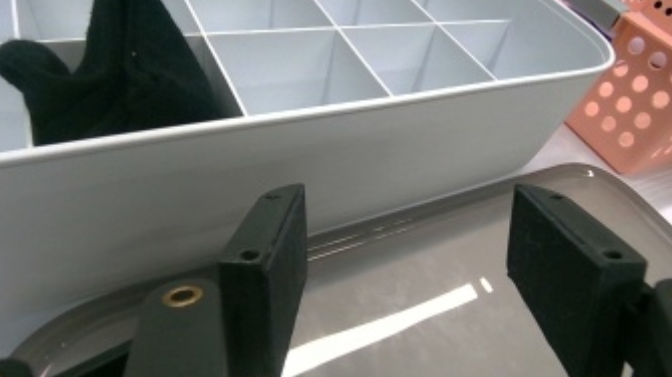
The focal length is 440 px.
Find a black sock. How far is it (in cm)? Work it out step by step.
Pixel: (107, 63)
Edges: (30, 115), (179, 32)
Size in the image = sqrt((179 - 30)^2 + (115 - 32)^2) = 171 px
True size: about 5.0 cm
Depth = focal length * true size / size in the image = 440 * 5.0 / 171 = 12.9 cm
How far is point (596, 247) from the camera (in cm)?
7.3
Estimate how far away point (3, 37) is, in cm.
20.8
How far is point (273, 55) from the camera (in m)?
0.198
